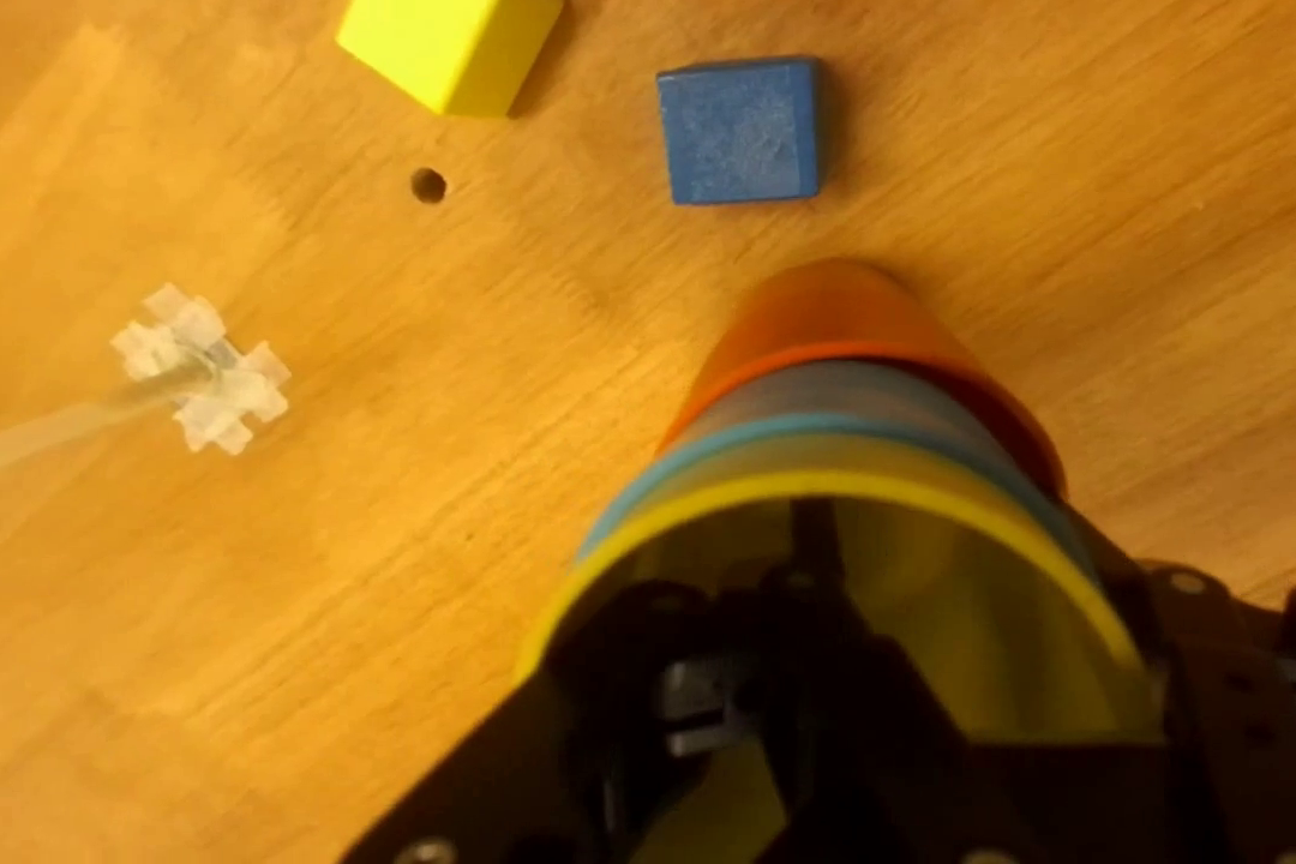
**Question:** teleop here, will the blue cube at 742,131 fit between the pads at 8 centimeters open? Answer yes or no.
**Answer:** yes

**Question:** need distance the yellow cube at 456,49 to the blue cube at 742,131
**Answer:** 6.6 centimeters

